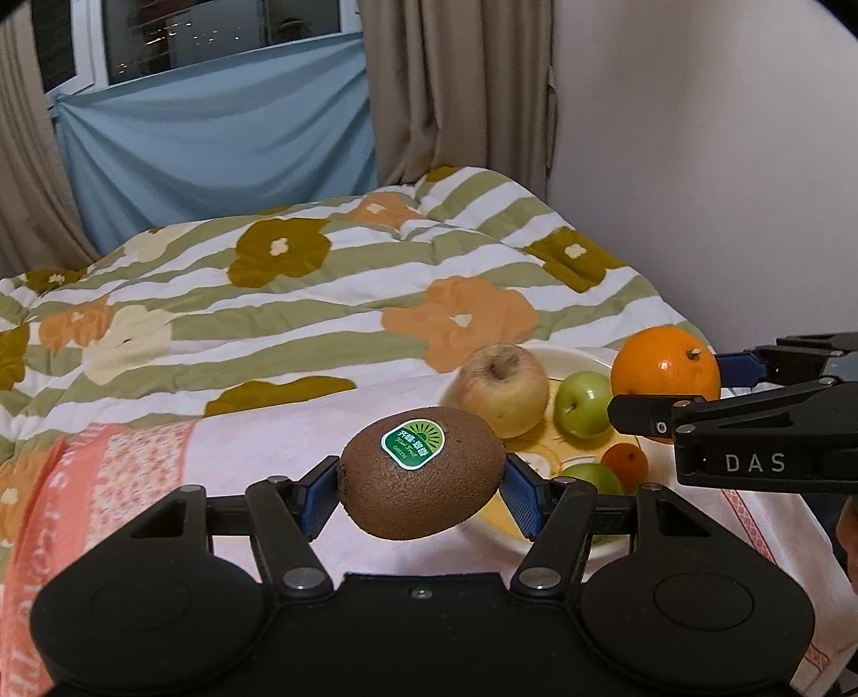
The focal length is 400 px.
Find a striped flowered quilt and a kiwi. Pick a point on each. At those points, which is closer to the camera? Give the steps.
Striped flowered quilt: at (293, 303), depth ≈ 74.9 cm
Kiwi: at (391, 502), depth ≈ 12.2 cm
Comparison: 12.2 < 74.9
Closer: kiwi
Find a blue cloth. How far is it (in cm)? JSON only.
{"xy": [272, 126], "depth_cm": 110.9}
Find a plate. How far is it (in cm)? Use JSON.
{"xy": [546, 451], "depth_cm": 30.4}
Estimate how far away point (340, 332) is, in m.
0.681
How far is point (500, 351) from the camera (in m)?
0.296
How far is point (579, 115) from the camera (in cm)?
102.0
